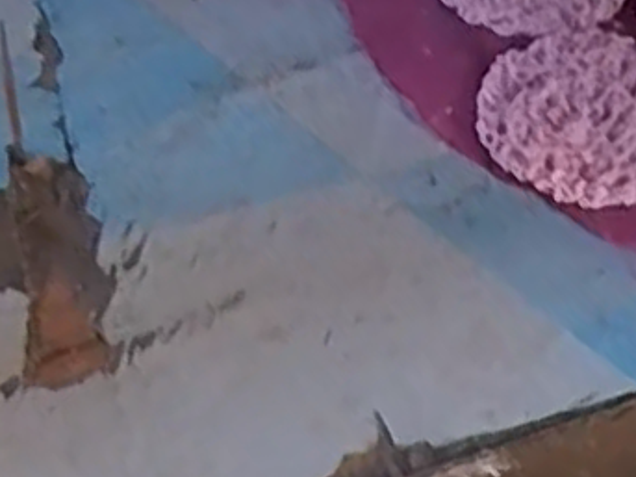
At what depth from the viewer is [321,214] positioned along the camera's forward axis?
1.356ft

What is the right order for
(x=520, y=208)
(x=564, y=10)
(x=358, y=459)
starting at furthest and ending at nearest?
(x=564, y=10) > (x=520, y=208) > (x=358, y=459)

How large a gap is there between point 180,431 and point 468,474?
0.295ft

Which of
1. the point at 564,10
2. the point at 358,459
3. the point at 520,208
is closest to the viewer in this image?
the point at 358,459

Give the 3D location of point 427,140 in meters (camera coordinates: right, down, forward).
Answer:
(0.040, -0.036, 0.422)

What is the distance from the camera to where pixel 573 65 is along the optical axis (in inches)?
16.85

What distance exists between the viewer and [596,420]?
35.2 centimetres

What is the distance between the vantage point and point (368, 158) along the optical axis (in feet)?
1.393

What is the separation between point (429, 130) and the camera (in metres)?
0.425

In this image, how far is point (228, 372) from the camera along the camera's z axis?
0.374 meters

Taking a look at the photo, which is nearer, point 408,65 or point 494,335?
point 494,335

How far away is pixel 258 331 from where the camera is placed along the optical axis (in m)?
0.382

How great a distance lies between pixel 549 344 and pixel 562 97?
0.099 m

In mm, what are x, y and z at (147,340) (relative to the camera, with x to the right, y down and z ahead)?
(-56, 33, 381)

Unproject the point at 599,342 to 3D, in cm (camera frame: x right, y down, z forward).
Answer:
(9.2, 3.4, 37.2)

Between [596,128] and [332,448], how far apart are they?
150 millimetres

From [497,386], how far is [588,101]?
0.119 meters

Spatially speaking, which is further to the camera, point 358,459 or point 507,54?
point 507,54

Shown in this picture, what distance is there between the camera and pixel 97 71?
454 millimetres

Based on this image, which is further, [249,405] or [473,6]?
[473,6]

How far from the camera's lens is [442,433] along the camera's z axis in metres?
0.355

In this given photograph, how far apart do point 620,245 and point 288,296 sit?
115 mm

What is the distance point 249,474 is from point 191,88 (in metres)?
0.162
